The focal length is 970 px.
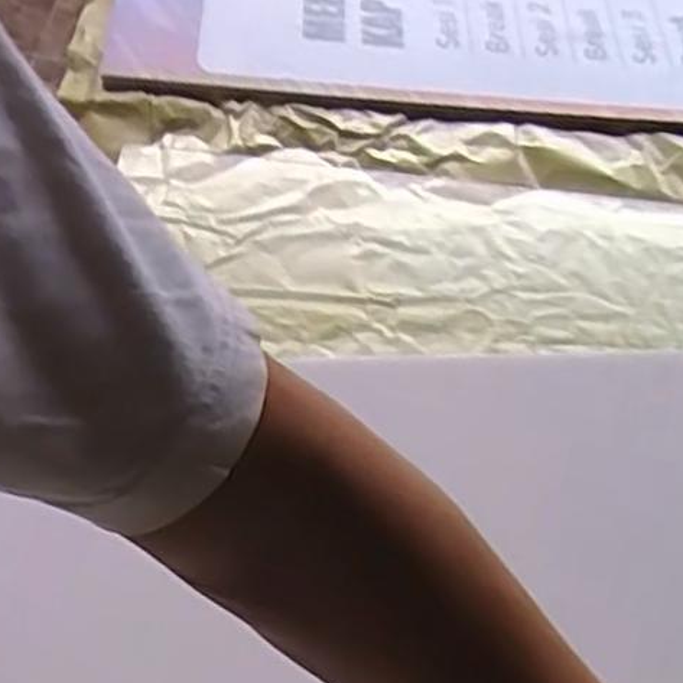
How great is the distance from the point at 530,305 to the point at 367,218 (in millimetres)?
130

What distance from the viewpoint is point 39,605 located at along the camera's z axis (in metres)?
0.521

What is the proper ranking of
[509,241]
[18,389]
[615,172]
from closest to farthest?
[18,389]
[509,241]
[615,172]

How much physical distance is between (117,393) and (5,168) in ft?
0.204

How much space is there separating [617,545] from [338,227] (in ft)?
0.932

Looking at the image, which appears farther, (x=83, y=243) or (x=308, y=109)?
(x=308, y=109)

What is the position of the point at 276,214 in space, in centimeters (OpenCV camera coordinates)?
(-4.4, -8.5, 68.0)

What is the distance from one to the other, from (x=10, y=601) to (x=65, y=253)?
33.2 cm

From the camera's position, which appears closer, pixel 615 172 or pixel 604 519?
pixel 604 519

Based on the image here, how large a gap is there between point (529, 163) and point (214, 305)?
19.89 inches

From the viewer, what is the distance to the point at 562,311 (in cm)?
64.6

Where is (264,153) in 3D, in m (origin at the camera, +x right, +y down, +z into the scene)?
(-0.054, -0.131, 0.715)

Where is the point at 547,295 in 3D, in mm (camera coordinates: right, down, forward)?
(140, -30, 656)

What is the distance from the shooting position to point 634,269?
0.676m

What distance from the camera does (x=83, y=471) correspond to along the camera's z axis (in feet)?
0.868

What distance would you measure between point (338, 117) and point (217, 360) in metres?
0.489

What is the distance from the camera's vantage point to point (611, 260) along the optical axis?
680 millimetres

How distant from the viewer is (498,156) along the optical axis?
744mm

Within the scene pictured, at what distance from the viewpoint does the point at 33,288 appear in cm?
24.8

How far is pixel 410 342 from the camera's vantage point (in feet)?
2.029

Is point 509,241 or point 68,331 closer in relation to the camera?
point 68,331

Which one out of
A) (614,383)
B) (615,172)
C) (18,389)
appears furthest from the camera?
(615,172)

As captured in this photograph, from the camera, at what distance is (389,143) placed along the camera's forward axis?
2.406 ft
